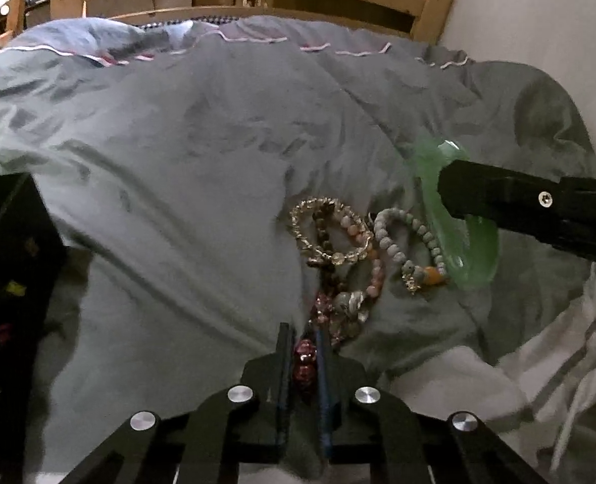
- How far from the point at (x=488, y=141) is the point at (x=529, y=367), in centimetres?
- approximately 25.0 centimeters
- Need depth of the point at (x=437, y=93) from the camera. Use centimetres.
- approximately 36.0 centimeters
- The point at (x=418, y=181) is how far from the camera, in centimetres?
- approximately 25.8 centimeters
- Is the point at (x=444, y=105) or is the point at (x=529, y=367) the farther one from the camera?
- the point at (x=444, y=105)
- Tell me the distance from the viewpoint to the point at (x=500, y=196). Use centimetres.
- approximately 8.5 centimeters
